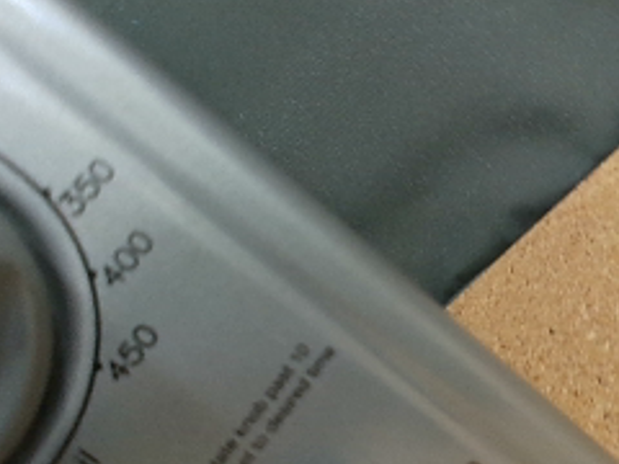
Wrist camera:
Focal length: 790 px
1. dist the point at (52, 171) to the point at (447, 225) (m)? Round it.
0.30 m.
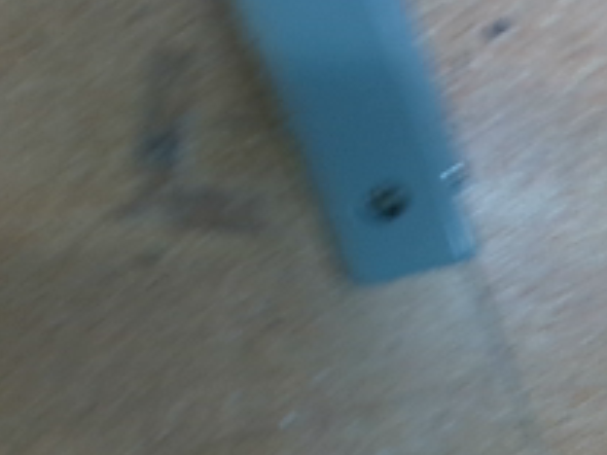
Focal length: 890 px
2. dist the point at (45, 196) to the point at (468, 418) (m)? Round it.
0.12 m.
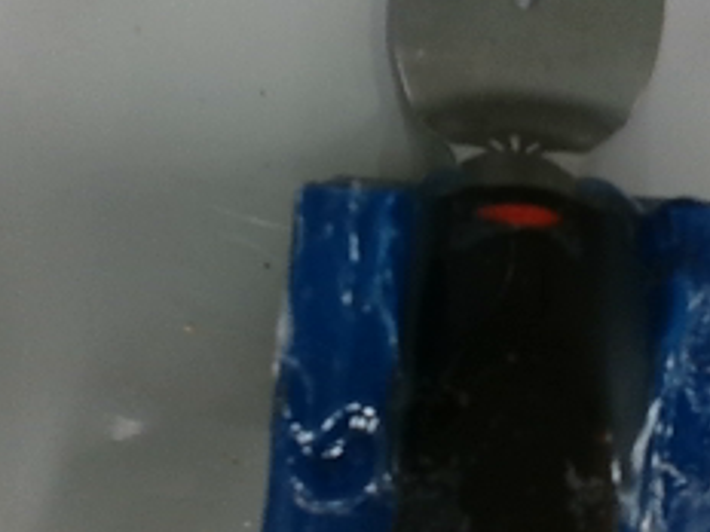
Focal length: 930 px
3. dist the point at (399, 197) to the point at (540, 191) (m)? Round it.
0.02 m.
